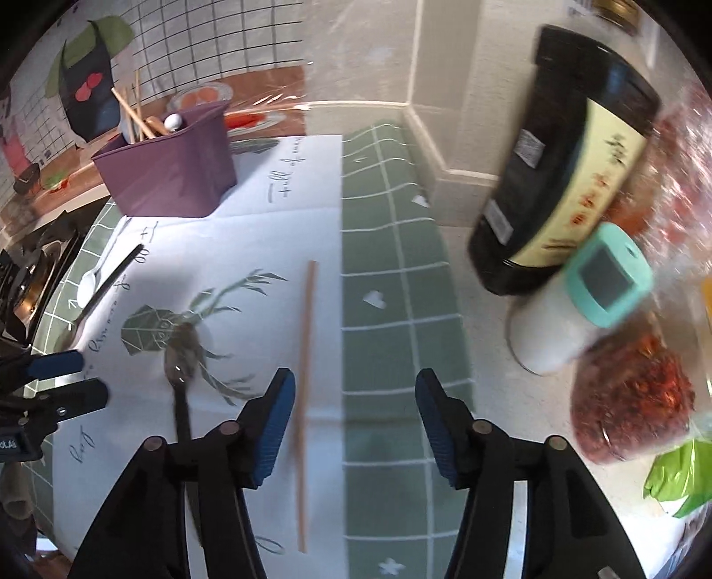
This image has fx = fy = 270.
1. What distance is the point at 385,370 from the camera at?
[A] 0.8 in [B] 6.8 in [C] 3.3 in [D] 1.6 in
[B] 6.8 in
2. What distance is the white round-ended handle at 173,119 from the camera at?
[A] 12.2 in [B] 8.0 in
[B] 8.0 in
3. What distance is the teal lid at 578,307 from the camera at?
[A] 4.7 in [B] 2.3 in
[A] 4.7 in
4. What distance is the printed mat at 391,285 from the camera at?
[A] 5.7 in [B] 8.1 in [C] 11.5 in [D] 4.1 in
[B] 8.1 in
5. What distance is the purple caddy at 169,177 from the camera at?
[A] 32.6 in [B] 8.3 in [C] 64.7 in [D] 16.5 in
[B] 8.3 in
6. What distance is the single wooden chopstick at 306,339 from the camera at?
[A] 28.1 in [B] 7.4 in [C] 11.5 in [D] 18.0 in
[B] 7.4 in
